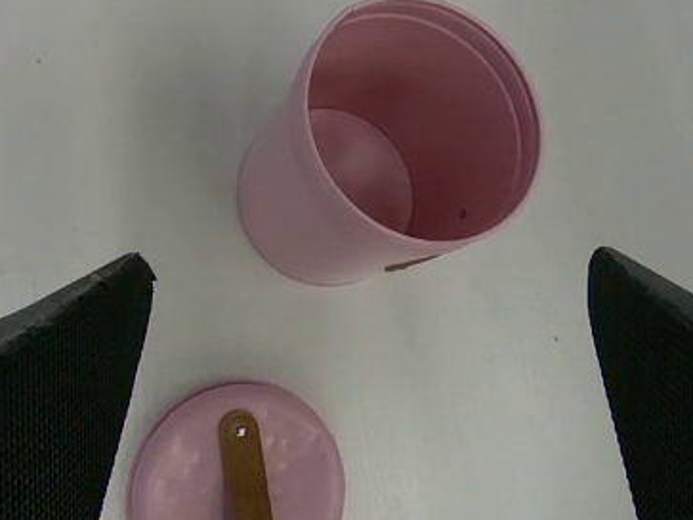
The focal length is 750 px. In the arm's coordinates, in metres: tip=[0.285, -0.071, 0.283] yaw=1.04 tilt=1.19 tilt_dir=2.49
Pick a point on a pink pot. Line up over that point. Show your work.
Pink pot: pixel (394, 159)
Spot straight below the gripper: (215, 350)
Error right in the picture ≈ 0.099 m
Error up in the picture ≈ 0.112 m
Picture right, in the arm's axes = (cos(yaw), sin(yaw)) = (cos(1.04), sin(1.04)) = (0.506, 0.862)
Picture up, in the arm's axes = (-sin(yaw), cos(yaw)) = (-0.862, 0.506)
Move = error right * picture right + error up * picture up = 0.099 * (0.506, 0.862) + 0.112 * (-0.862, 0.506) = (-0.046, 0.142) m
New position = tip + move = (0.285, -0.071) + (-0.046, 0.142) = (0.239, 0.071) m
Length of the move = sqrt((-0.046)^2 + 0.142^2) = 0.149 m
Lined up before moving (within 0.02 m)? 0.149 >= 0.02, so no
